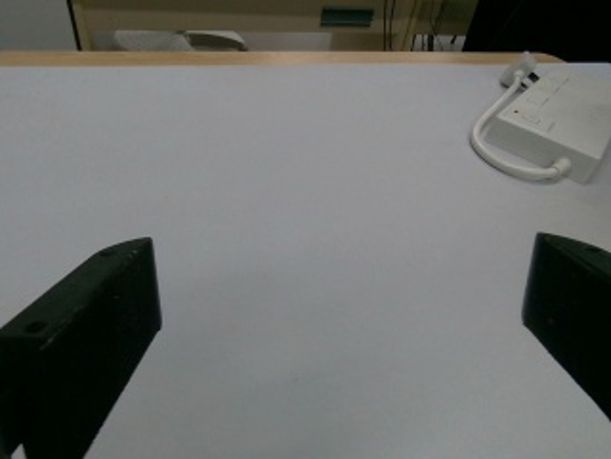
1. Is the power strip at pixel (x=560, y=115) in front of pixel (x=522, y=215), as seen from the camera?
no
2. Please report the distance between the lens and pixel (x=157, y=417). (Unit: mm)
around 153 mm
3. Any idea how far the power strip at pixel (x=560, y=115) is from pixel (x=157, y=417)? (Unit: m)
around 0.393 m
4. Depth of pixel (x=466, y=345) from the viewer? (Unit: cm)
around 19.8 cm
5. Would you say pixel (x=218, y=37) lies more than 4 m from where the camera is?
no
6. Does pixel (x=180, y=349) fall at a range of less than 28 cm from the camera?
yes
